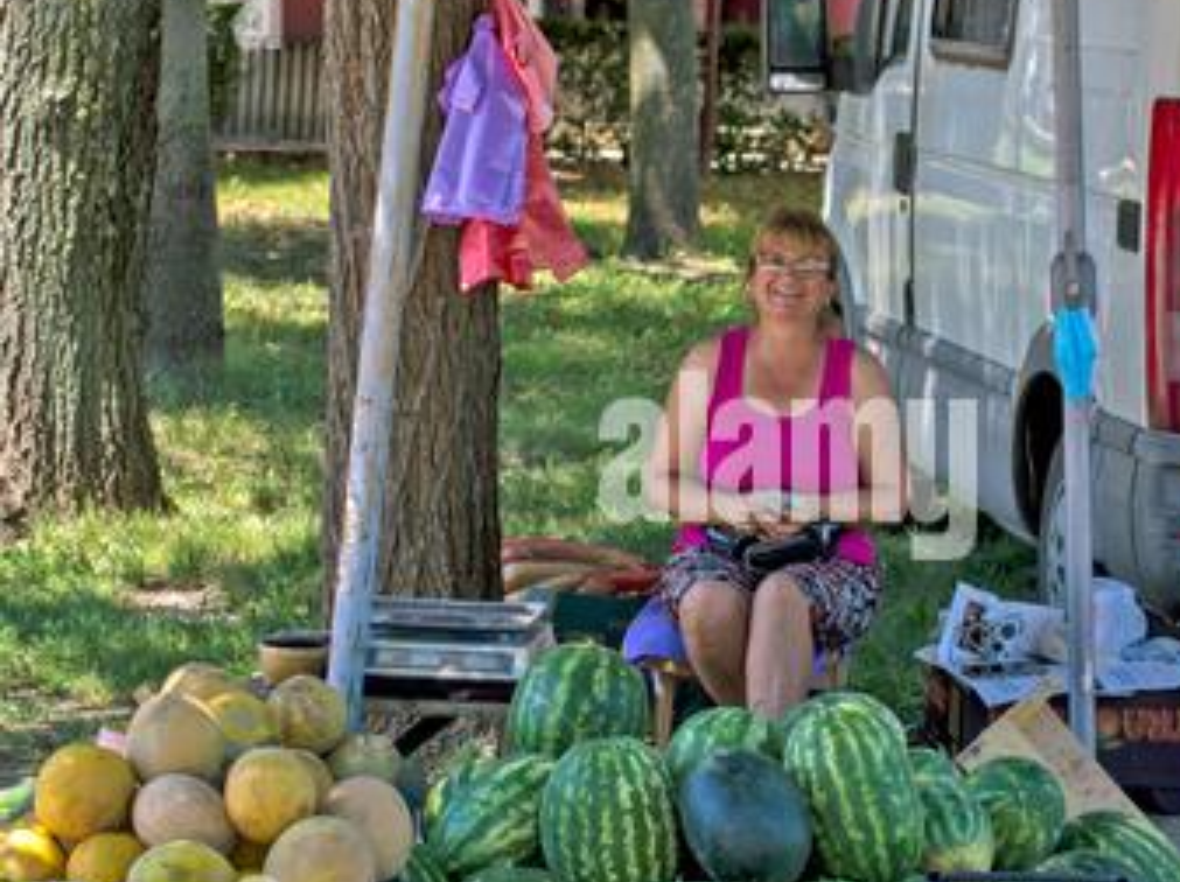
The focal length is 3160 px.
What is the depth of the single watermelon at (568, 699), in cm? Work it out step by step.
Endpoints: (507, 710), (650, 711)
True size ≈ 26.5 cm
Apparent size = √((650 - 507)² + (711 - 710)²) = 143 px
Depth = focal length × true size / apparent size = 3160 × 26.5 / 143 = 585.6 cm
